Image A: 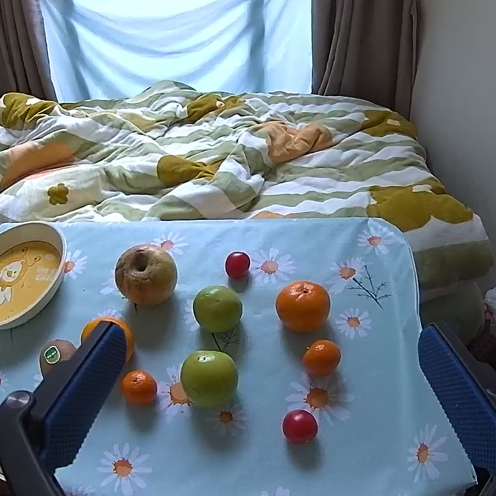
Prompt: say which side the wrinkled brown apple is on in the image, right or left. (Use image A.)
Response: left

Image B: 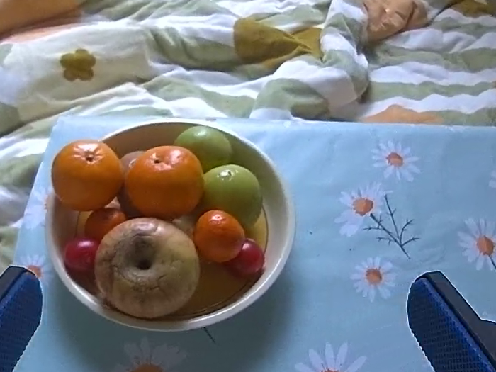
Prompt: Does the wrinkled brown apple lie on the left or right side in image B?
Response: left

